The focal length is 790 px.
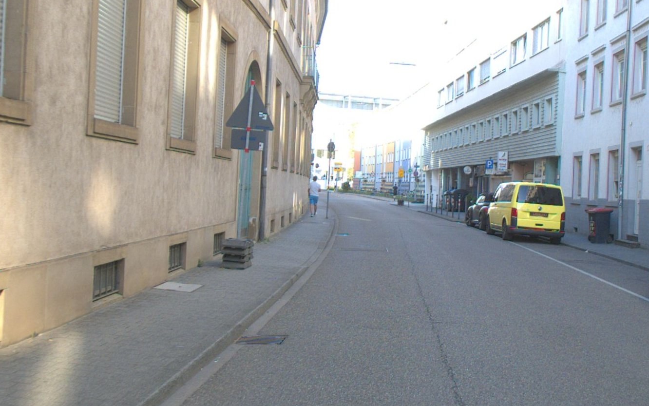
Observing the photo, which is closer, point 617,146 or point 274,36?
point 274,36

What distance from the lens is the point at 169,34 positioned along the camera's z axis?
10.8m

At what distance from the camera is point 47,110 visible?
283 inches

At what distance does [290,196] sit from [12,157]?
19107 mm

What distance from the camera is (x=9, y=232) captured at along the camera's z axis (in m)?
6.62

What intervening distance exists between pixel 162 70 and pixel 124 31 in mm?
1104

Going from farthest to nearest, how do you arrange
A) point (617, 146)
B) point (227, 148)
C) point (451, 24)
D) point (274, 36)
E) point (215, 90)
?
point (451, 24), point (617, 146), point (274, 36), point (227, 148), point (215, 90)

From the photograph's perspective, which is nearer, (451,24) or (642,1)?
(642,1)

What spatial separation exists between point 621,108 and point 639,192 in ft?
12.5

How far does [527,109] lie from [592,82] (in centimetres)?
873

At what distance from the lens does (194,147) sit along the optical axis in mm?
12342

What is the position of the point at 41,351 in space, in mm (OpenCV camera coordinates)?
(-2318, 1154, 6599)

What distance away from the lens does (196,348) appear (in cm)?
708

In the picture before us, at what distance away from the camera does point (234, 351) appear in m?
7.53

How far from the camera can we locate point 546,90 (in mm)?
34215

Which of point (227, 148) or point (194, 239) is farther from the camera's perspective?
point (227, 148)

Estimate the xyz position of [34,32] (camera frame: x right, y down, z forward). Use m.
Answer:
(-2.47, -1.38, 6.79)

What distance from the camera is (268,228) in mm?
19809

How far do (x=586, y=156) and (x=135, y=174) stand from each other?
22943mm

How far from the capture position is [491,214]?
94.2ft

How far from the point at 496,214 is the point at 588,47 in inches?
288

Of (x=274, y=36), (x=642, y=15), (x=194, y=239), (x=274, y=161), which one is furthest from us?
(x=642, y=15)

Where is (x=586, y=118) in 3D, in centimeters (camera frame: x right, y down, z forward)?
(988, -303, 2913)
